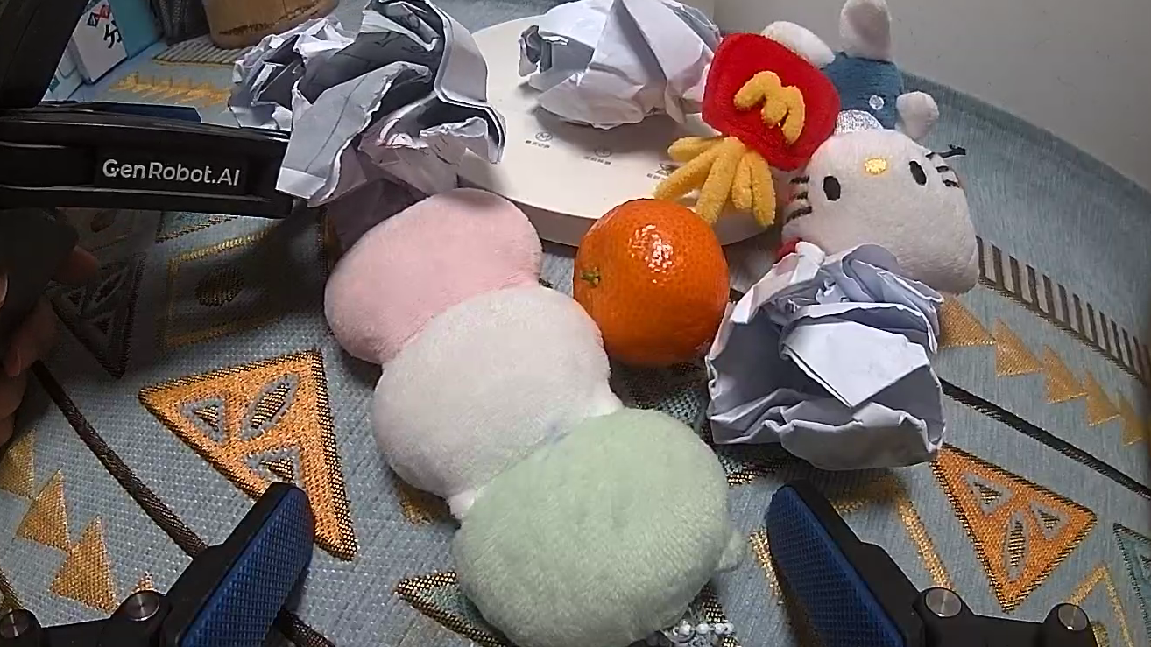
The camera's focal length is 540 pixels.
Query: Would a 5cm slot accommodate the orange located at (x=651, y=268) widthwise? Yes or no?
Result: yes
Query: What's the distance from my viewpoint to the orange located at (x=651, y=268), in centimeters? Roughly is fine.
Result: 11cm
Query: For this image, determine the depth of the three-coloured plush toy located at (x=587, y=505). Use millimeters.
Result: 87mm
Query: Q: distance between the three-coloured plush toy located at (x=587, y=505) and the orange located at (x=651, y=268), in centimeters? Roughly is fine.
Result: 5cm
